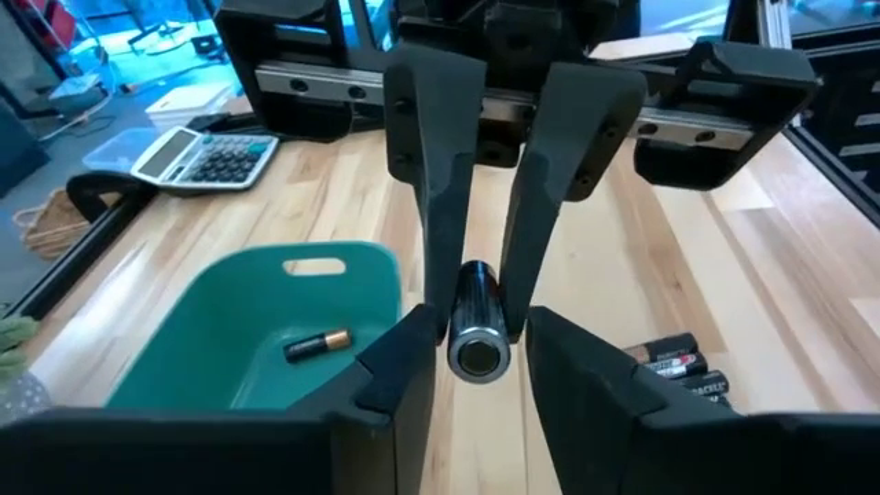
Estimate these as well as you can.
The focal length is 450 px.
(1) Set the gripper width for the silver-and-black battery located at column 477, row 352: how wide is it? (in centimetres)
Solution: I'd put it at 1.2 cm.
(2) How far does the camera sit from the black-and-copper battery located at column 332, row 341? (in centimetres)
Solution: It's 32.5 cm away.
